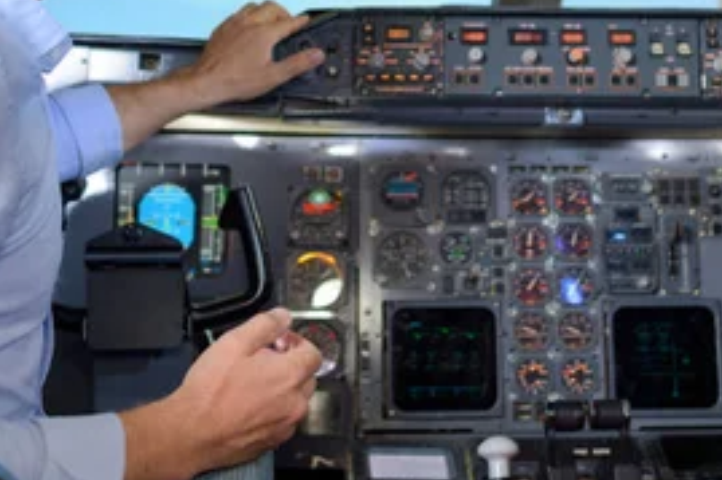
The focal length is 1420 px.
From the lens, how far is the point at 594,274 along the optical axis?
3746 mm

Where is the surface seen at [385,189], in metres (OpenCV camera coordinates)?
(0.06, -0.13, 3.76)

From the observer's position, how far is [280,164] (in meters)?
3.73

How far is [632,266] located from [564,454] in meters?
0.72

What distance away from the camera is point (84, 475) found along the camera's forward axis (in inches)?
57.2

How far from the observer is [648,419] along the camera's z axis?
12.0 ft

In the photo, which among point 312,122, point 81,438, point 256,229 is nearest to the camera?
point 81,438

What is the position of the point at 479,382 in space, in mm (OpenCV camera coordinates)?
(306, 365, 3692)

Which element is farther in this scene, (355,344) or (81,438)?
(355,344)

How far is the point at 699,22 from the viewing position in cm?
352

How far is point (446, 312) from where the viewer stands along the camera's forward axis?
146 inches

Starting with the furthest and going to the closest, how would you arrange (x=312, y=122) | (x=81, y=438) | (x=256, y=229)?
(x=312, y=122) > (x=256, y=229) > (x=81, y=438)

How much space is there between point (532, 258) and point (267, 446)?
2264 mm

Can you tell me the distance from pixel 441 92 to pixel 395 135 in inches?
11.6

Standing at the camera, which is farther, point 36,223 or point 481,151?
point 481,151

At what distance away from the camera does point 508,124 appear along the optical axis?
365 centimetres

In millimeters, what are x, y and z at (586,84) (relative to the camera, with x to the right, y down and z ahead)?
(561, -387, 3501)

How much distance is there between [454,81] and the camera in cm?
351

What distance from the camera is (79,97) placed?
8.84 ft

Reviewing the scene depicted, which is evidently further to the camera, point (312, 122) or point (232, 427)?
point (312, 122)

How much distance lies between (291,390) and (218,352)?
3.6 inches

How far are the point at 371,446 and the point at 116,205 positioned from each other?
88 cm

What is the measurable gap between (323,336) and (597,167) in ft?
2.82
